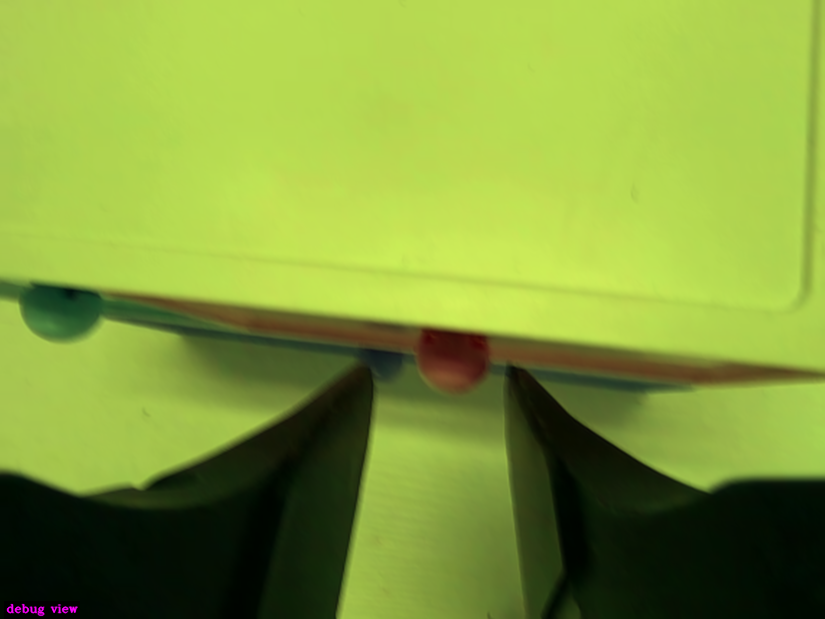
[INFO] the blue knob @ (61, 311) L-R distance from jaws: left by 10.2 centimetres
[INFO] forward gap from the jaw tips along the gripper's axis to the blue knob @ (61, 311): 1.5 centimetres
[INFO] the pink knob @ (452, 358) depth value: 14.0 centimetres
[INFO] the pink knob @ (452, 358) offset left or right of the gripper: right by 0.4 centimetres
